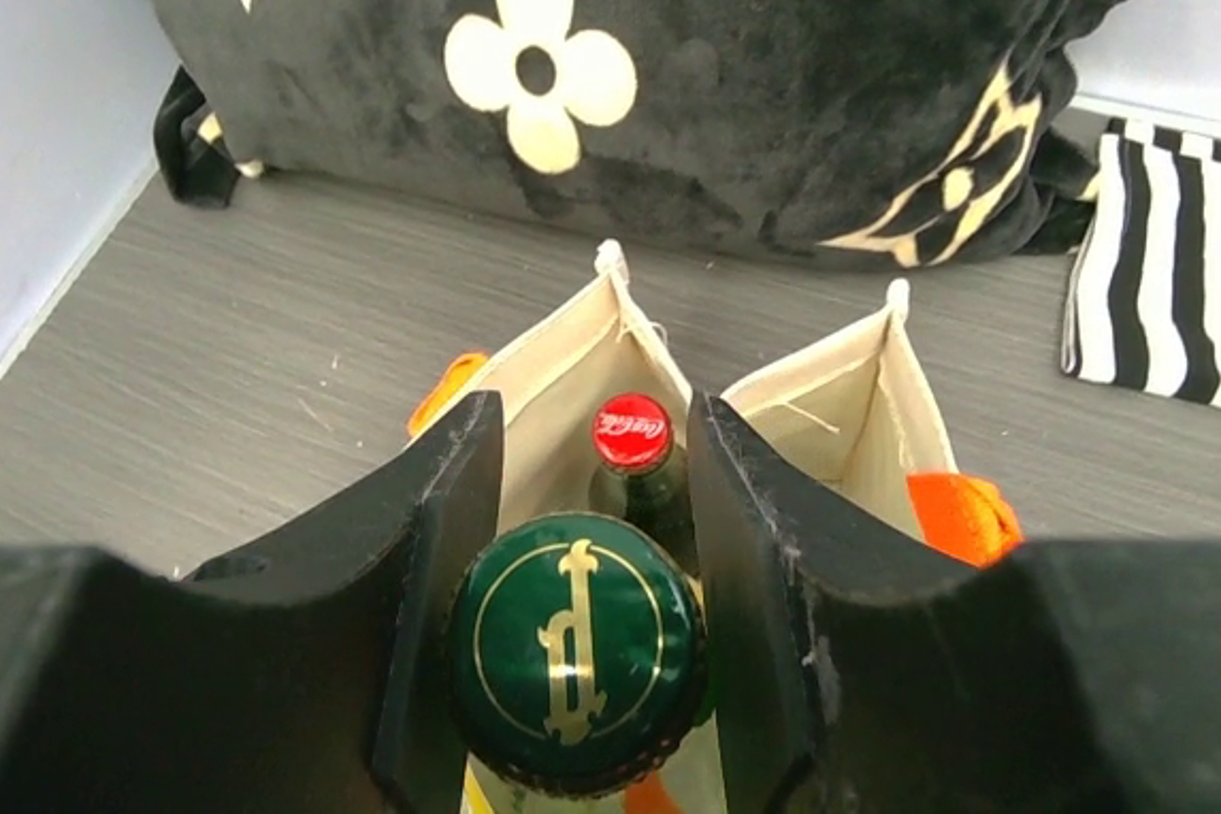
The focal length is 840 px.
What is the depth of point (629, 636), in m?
0.095
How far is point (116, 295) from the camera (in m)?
0.639
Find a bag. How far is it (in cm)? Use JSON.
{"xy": [706, 20], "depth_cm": 38.7}
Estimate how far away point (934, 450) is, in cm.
26.3
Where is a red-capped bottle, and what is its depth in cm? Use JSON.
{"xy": [640, 484], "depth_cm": 30.3}
